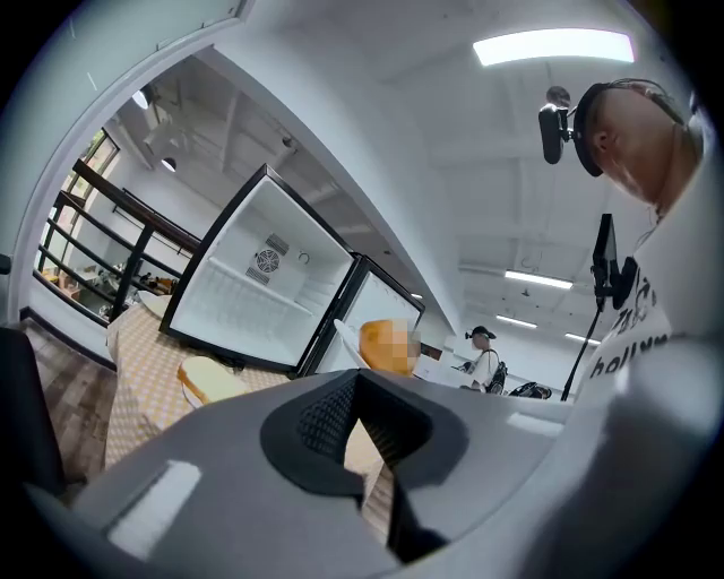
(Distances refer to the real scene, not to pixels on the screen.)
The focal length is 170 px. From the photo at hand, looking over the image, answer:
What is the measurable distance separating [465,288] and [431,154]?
4.037 metres

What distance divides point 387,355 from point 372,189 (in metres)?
1.718

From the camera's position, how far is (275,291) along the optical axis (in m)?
0.606

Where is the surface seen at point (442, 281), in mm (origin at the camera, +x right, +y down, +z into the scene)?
(1688, -168, 3335)

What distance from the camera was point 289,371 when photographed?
0.496 metres

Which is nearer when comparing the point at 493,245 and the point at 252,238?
the point at 252,238

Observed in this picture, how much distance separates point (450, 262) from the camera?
3.517m

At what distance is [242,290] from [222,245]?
6.45 inches

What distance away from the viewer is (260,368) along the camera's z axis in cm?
45.1

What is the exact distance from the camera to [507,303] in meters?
4.256

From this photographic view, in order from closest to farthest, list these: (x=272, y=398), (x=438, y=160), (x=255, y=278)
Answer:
(x=272, y=398)
(x=255, y=278)
(x=438, y=160)

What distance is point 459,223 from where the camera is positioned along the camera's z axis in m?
3.001

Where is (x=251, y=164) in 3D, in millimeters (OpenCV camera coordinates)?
(-2148, -2451, 2567)

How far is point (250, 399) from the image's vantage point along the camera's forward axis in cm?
6.2

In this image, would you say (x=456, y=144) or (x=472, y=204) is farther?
(x=472, y=204)

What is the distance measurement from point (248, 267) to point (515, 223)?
12.091 feet

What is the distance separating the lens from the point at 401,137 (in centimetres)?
167.6
